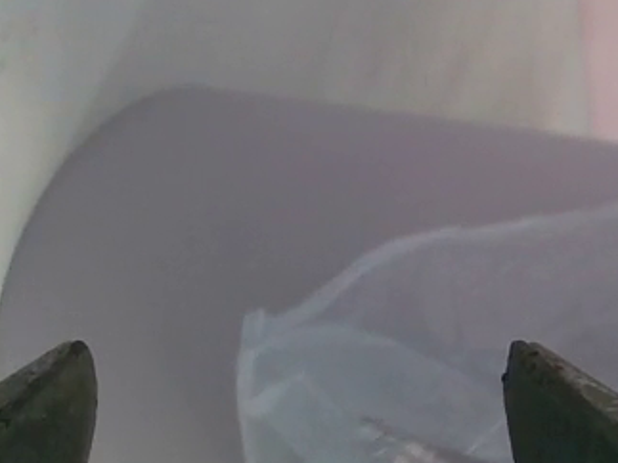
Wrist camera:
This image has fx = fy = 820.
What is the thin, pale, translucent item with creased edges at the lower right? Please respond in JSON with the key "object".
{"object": "thin translucent sheet or bag, possibly plastic"}
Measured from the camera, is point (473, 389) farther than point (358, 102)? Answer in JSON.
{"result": false}
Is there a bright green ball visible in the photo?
No, there is no bright green ball visible in the photo.
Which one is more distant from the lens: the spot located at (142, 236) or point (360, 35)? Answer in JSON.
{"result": "point (360, 35)"}
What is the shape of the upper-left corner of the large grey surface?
Rounded
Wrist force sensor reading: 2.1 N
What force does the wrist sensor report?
2.1 N
